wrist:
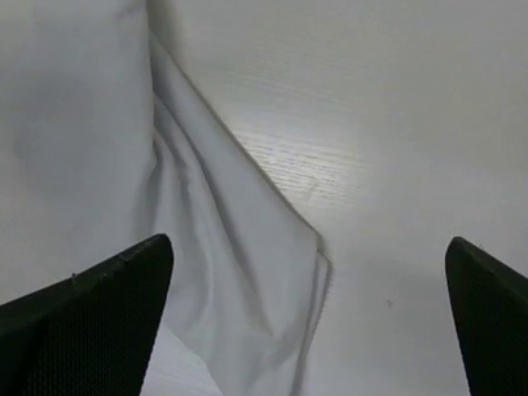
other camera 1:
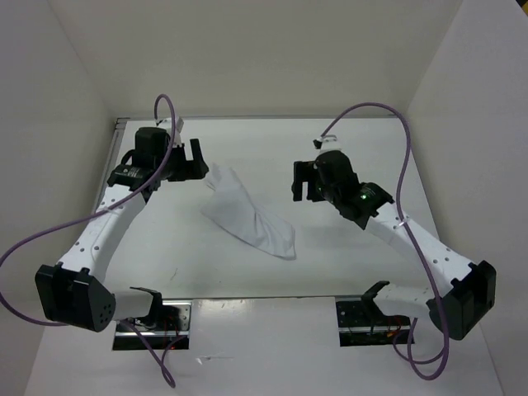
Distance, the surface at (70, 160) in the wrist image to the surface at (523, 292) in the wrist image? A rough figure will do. approximately 14 inches
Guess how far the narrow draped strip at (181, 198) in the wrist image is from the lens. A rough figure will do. approximately 15 inches
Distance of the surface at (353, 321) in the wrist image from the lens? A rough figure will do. approximately 13 inches
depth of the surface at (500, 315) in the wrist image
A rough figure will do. approximately 4 inches
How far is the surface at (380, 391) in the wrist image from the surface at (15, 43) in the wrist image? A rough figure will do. approximately 15 inches
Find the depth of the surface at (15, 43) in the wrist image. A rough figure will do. approximately 17 inches
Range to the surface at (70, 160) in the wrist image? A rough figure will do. approximately 16 inches
